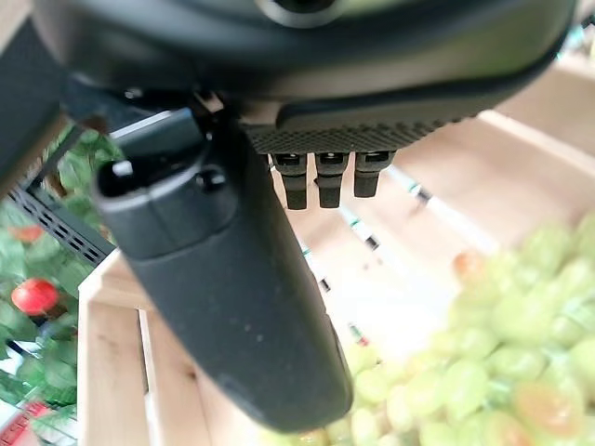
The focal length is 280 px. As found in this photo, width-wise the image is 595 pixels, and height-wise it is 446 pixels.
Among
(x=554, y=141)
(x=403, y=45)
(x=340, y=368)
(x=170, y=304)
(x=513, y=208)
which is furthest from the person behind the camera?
(x=513, y=208)

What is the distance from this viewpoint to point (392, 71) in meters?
0.05

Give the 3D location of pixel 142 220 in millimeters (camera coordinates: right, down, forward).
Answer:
(-30, -2, 54)

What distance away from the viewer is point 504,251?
6.31 inches

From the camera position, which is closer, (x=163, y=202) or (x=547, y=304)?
(x=163, y=202)

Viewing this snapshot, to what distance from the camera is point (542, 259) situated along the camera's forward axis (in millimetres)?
143

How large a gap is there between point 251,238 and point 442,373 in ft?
0.45

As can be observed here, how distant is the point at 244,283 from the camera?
65mm

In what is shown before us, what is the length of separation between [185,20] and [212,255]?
41 mm

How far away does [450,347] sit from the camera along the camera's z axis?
150 millimetres

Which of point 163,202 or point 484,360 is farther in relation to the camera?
point 484,360

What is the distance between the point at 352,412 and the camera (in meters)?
0.18

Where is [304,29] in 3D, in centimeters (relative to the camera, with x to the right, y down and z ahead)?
(0.1, -3.0, 4.1)

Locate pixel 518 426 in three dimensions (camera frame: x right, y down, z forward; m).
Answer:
(0.092, 0.080, 0.113)

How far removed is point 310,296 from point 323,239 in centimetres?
19.3

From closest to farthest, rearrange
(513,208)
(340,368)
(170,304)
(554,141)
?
(170,304) < (340,368) < (554,141) < (513,208)

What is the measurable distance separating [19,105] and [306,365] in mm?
101

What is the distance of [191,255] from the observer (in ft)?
0.20

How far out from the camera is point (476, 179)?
0.22 meters

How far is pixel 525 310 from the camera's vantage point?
0.446 ft

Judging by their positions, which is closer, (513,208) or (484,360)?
(484,360)
